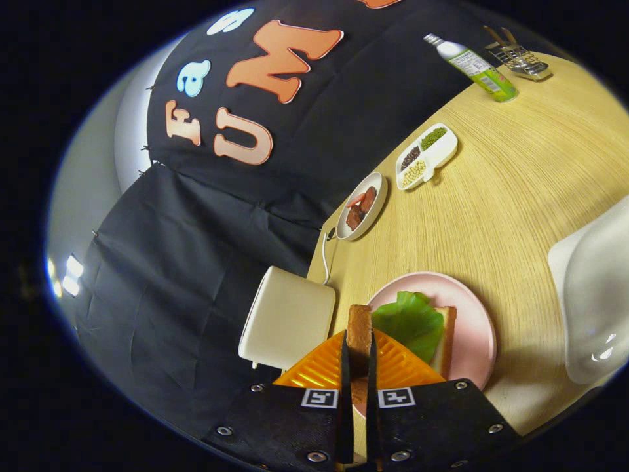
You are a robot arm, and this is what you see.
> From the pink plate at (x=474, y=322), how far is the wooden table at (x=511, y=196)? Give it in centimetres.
15.1 cm
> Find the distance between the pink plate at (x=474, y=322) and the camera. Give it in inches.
5.0 in
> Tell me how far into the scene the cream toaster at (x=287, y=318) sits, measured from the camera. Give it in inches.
13.7 in
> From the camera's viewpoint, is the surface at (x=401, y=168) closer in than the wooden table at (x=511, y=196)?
Nope
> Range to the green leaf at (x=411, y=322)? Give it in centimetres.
16.8 cm
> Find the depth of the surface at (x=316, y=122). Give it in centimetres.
65.7 cm
